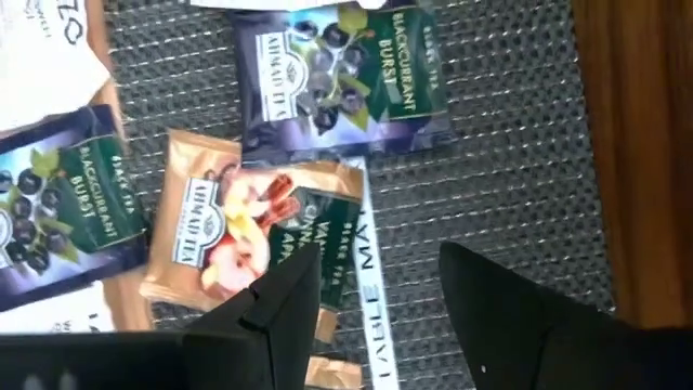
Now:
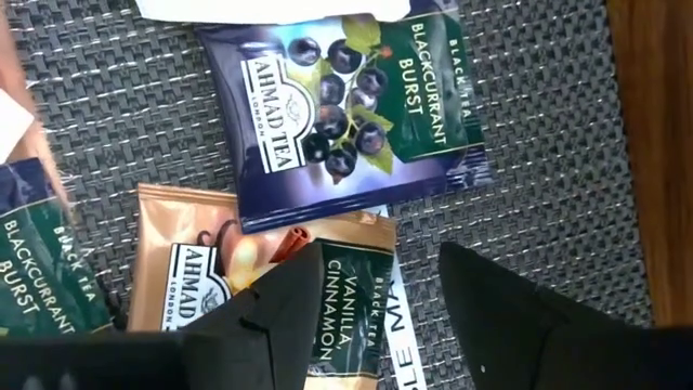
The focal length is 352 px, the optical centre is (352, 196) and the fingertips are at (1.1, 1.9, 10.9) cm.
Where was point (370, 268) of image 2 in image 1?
[343, 214]
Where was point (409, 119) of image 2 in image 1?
[384, 87]
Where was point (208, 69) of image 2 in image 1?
[234, 44]
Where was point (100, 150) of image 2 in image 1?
[151, 101]
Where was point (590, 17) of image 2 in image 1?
[556, 10]
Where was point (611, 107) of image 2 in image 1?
[574, 88]
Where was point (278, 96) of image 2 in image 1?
[281, 62]
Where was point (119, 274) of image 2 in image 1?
[153, 196]
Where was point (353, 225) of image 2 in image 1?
[330, 176]
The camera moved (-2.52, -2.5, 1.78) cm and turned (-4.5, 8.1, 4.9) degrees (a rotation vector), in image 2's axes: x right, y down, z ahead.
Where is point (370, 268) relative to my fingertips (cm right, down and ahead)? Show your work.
In image 1: (343, 214)
Lens distortion: small
Corrected for the turn = (343, 214) rotated by (4.5, -8.1, -4.9) degrees = (293, 189)
Disparity in y = 189 - 268 = -79 px
Pixels from centre = 189 - 196 = -7 px
Depth = (focal length * move down - pixels from centre * move ahead) / disparity = (352 * (-2.5) - (-7) * 1.78) / (-79) = (-880 - (-12.46)) / (-79) = -867.54 / (-79) = 11.0 cm
Right of the camera = (x - centre x) * depth / focal length = (370 - 352) * 11.0 / 352 = 0.6 cm
Down from the camera = (y - centre y) * depth / focal length = (268 - 196) * 11.0 / 352 = 2.2 cm
From the fingertips = (right, down, depth) - fingertips = (0.6, 2.2, 11.0) - (1.1, 1.9, 10.9) = (-0.5, 0.3, 0.1) cm
If I closed now, would that point be between the fingertips? yes
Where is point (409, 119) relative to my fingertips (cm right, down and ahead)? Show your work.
In image 1: (384, 87)
Lens distortion: small
Corrected for the turn = (384, 87) rotated by (4.5, -8.1, -4.9) degrees = (323, 56)
Disparity in x = 323 - 409 = -86 px
Pixels from centre = 323 - 352 = -29 px
Depth = (focal length * move right - pixels from centre * move ahead) / disparity = (352 * (-2.52) - (-29) * 1.78) / (-86) = (-887.04 - (-51.62)) / (-86) = -835.42 / (-86) = 9.7 cm
Right of the camera = (x - centre x) * depth / focal length = (409 - 352) * 9.7 / 352 = 1.6 cm
Down from the camera = (y - centre y) * depth / focal length = (119 - 196) * 9.7 / 352 = -2.1 cm
From the fingertips = (right, down, depth) - fingertips = (1.6, -2.1, 9.7) - (1.1, 1.9, 10.9) = (0.5, -4.0, -1.2) cm
If I closed now, would that point be between the fingertips? no
